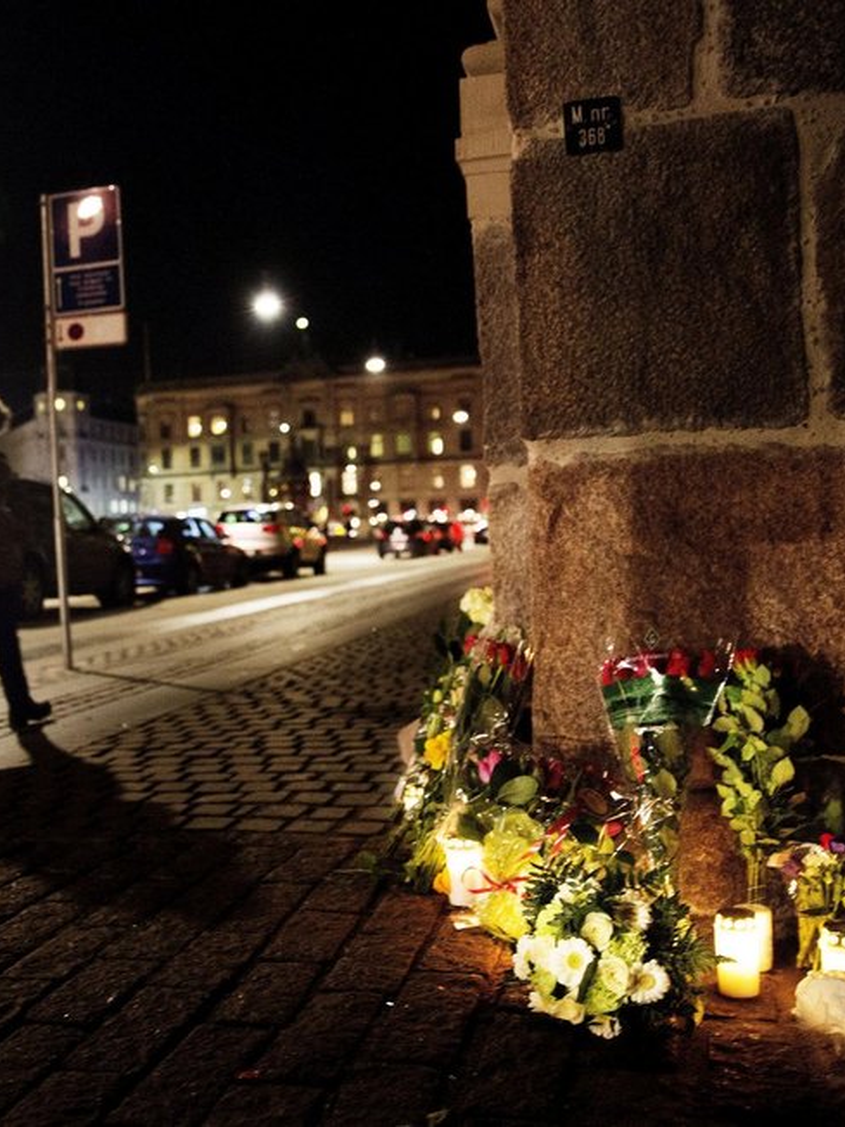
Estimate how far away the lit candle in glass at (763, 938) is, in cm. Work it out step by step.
Edge pixels: (753, 903), (768, 972)
Actual size: about 15.7 cm
Apparent size = sqrt((768 - 753)^2 + (972 - 903)^2) = 71 px
Focal length: about 1170 px
Depth = focal length * actual size / apparent size = 1170 * 15.7 / 71 = 258.7 cm
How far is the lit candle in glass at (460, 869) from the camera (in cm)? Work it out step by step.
Edge pixels: (462, 838), (464, 909)
Actual size: about 18.9 cm
Apparent size = sqrt((464 - 462)^2 + (909 - 838)^2) = 71 px
Depth = focal length * actual size / apparent size = 1170 * 18.9 / 71 = 311.5 cm
